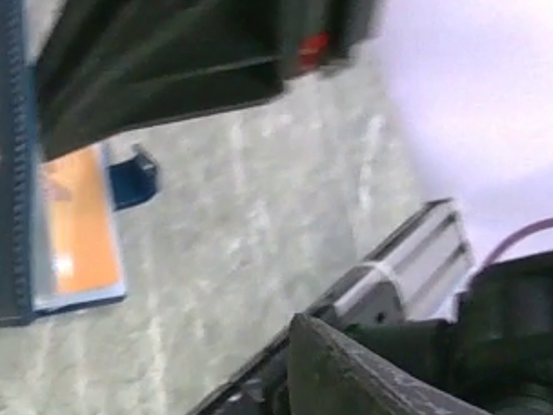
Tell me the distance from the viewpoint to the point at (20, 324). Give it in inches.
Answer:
It's 10.7 inches away.
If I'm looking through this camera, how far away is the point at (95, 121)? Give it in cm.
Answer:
23.2 centimeters or so.
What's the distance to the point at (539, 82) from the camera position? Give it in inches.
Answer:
Somewhere near 27.7 inches.
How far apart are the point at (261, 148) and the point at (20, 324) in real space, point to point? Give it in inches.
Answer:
Somewhere around 9.7 inches.
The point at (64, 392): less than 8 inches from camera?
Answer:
No.
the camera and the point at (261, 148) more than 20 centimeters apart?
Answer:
Yes.
